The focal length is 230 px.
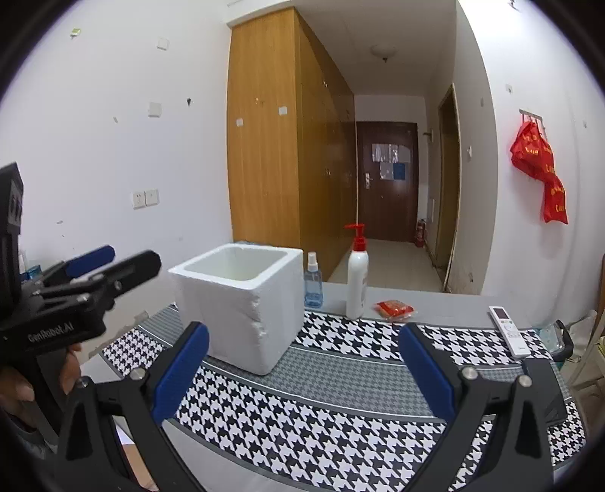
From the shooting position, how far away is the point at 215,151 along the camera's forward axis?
1492 millimetres

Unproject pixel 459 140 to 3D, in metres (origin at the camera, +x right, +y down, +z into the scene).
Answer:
(1.393, -1.046, 1.520)

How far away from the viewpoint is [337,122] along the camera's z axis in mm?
2326

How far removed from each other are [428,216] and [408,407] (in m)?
3.515

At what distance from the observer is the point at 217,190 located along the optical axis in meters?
1.587

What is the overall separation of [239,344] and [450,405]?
12.34 inches

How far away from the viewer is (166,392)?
0.063 metres

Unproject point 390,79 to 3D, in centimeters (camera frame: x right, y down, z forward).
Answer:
(125.8, -254.7, 241.3)

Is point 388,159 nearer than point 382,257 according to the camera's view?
No

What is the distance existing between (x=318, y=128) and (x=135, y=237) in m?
1.625

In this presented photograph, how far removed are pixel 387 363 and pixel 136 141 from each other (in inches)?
55.77

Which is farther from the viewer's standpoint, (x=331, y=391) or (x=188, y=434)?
(x=331, y=391)

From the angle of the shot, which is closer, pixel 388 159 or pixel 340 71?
pixel 340 71

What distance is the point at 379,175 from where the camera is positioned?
11.601 ft

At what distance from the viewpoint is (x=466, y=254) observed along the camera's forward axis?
1.503 meters

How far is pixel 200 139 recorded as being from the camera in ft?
4.360

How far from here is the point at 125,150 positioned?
0.839 m
